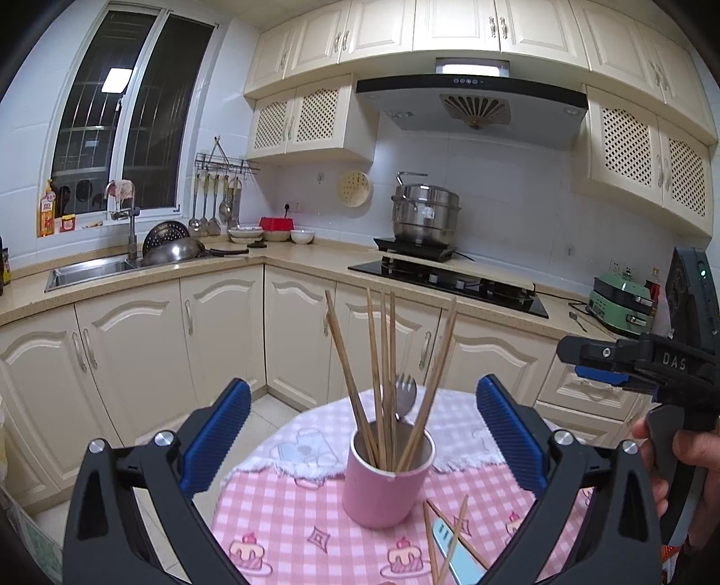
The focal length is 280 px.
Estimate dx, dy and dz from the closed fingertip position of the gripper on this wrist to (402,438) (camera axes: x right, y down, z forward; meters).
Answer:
(0.041, 0.107, 0.130)

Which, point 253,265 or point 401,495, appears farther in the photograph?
point 253,265

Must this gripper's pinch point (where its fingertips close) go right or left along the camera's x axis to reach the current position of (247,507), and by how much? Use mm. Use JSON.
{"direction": "left", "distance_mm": 129}

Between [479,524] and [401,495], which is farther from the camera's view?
[479,524]

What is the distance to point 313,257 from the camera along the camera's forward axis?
4.144 ft

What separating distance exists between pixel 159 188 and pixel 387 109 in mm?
1297

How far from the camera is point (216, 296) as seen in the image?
1024 mm

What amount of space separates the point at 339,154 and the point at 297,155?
26.4cm

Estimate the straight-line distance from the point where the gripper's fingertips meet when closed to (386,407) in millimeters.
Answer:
140

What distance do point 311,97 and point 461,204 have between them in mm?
1008

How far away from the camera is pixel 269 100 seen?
1.335m

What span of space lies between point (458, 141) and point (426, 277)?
2.617 ft

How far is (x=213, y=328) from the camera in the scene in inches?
41.16

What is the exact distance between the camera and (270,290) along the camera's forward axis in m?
1.234

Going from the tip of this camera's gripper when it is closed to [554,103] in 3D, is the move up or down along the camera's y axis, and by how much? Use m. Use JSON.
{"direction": "up", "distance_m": 0.707}

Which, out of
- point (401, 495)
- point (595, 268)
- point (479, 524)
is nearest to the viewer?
point (401, 495)

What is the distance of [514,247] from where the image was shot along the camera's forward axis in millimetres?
1200

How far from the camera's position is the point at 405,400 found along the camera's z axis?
26.9cm

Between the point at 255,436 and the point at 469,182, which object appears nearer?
the point at 255,436

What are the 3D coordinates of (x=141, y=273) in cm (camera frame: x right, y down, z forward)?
(-75.5, -9.4, 71.7)

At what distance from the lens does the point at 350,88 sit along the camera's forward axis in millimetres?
1078

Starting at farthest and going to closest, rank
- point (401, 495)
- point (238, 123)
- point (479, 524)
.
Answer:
point (238, 123)
point (479, 524)
point (401, 495)

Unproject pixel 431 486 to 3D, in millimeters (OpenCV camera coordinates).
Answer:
(88, 237, 289)

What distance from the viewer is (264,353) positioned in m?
1.367

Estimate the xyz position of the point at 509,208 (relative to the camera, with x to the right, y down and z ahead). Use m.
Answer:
(0.716, -0.456, 1.168)

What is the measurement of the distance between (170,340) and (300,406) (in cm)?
75.1

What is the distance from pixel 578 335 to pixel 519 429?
83.1cm
